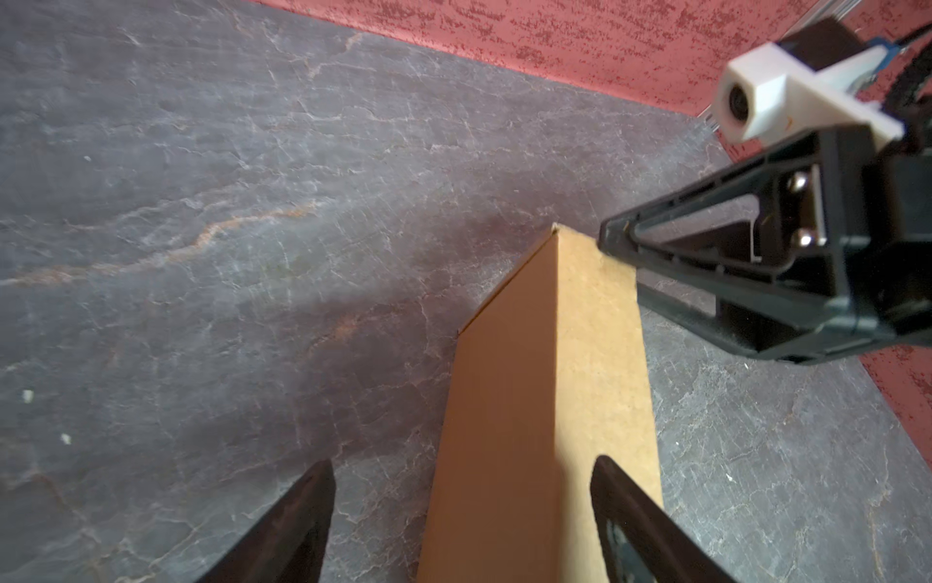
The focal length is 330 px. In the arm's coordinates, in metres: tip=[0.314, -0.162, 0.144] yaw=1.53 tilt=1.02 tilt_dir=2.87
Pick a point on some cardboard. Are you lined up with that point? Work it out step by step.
Cardboard: at (548, 403)
Going straight down, the gripper lands at: (382, 484)
Gap right in the image ~ 0.034 m
Gap up in the image ~ 0.022 m
Image right, in the arm's axes = (cos(yaw), sin(yaw)) = (cos(1.53), sin(1.53)) = (0.041, 0.999)
Image up, in the arm's axes = (-sin(yaw), cos(yaw)) = (-0.999, 0.041)
Move = gap right * image right + gap up * image up = 0.034 * (0.041, 0.999) + 0.022 * (-0.999, 0.041) = (-0.021, 0.035) m
Target = tip + move = (0.314, -0.162) + (-0.021, 0.035) = (0.293, -0.127) m
Distance to move = sqrt((-0.021)**2 + 0.035**2) = 0.041 m
Lined up (within 0.02 m)? 0.041 >= 0.02, so no
